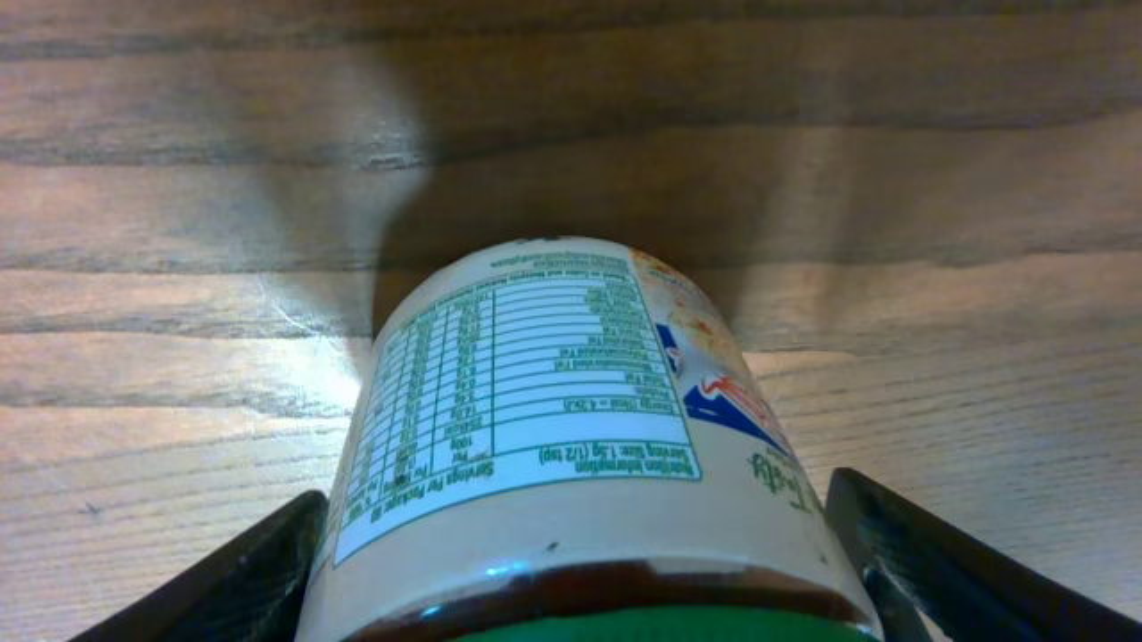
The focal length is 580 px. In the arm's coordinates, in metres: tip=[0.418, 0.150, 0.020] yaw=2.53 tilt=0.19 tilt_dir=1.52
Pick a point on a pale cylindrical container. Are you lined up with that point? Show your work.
Pale cylindrical container: pixel (573, 484)
Spot straight below the gripper: (551, 407)
Gap right in the picture ≈ -0.001 m
Gap up in the picture ≈ 0.037 m (measured parallel to the ground, though from here the point appears below the landing spot)
Picture right, in the arm's axes = (cos(yaw), sin(yaw)) = (cos(2.53), sin(2.53)) = (-0.819, 0.574)
Picture up, in the arm's axes = (-sin(yaw), cos(yaw)) = (-0.574, -0.819)
Move = gap right * picture right + gap up * picture up = -0.001 * (-0.819, 0.574) + 0.037 * (-0.574, -0.819) = (-0.020, -0.031) m
New position = tip + move = (0.418, 0.150) + (-0.020, -0.031) = (0.398, 0.119) m
Distance to move = sqrt((-0.020)^2 + (-0.031)^2) = 0.037 m
Lined up (within 0.02 m)? 0.037 >= 0.02, so no
